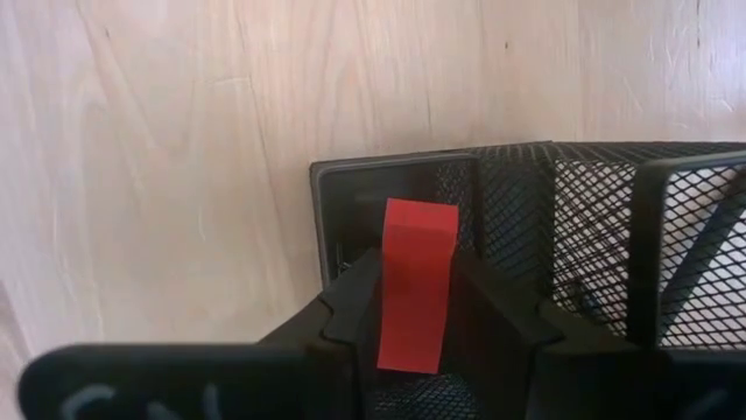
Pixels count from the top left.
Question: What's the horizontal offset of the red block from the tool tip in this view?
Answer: I'd say 2 mm left.

